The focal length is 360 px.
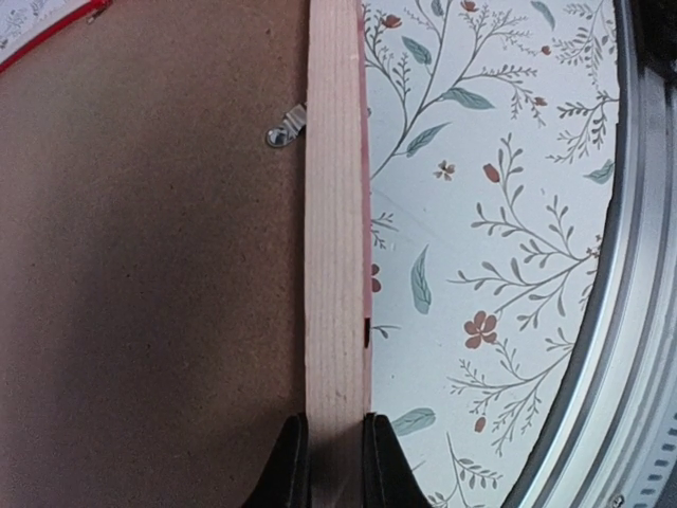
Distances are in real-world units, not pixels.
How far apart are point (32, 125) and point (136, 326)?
5.84 inches

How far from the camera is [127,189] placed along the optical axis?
0.12 metres

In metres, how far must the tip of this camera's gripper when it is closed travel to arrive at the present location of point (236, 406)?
0.03

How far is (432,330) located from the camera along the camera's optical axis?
0.538ft

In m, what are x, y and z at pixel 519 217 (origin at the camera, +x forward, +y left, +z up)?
(0.168, -0.095, 0.016)

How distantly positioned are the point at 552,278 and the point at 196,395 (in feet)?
0.56

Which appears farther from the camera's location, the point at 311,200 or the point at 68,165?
the point at 68,165

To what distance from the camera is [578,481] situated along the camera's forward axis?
0.15 metres

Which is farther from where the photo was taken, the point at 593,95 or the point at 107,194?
the point at 593,95

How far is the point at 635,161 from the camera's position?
16.8 cm

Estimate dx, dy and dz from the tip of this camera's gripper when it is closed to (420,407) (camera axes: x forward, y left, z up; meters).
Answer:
(0.066, -0.041, -0.025)

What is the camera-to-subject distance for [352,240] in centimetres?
8.5

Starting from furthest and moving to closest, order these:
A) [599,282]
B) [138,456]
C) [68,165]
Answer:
[599,282] > [68,165] > [138,456]

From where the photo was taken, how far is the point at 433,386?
0.527ft

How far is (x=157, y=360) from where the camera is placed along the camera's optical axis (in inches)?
4.41

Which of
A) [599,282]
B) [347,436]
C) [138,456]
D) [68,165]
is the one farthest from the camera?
[599,282]

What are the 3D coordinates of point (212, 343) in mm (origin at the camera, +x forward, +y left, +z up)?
(108, 39, -30)

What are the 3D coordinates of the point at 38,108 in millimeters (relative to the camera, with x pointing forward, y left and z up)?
(150, 174, 82)

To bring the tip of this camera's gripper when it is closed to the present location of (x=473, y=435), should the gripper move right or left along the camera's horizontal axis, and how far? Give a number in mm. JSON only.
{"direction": "right", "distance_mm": 69}

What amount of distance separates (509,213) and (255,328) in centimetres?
13.6

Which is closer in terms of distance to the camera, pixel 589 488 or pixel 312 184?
pixel 312 184

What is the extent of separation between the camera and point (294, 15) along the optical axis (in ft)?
0.40

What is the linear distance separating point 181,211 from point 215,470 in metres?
0.09

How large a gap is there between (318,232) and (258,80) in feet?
0.23

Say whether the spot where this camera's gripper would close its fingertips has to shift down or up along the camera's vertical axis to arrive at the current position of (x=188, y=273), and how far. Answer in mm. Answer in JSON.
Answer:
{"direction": "up", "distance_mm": 44}

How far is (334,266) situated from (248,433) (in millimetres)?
63

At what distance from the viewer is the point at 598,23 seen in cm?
18.1
